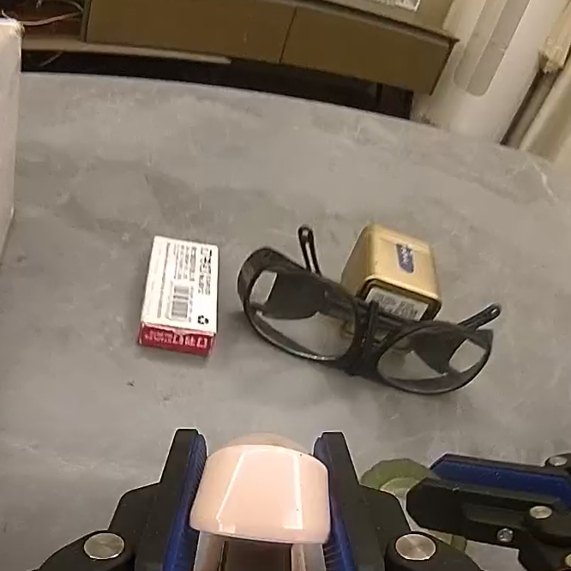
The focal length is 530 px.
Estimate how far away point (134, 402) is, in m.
0.233
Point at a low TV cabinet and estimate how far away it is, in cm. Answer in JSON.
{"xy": [171, 11], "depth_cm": 123.8}
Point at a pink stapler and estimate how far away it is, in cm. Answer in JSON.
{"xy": [261, 496], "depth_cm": 8.6}
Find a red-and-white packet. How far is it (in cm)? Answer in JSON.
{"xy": [178, 295], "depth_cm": 26.6}
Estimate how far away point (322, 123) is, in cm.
51.4
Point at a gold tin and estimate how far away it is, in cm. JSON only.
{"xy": [391, 269], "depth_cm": 27.6}
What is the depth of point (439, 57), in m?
1.555
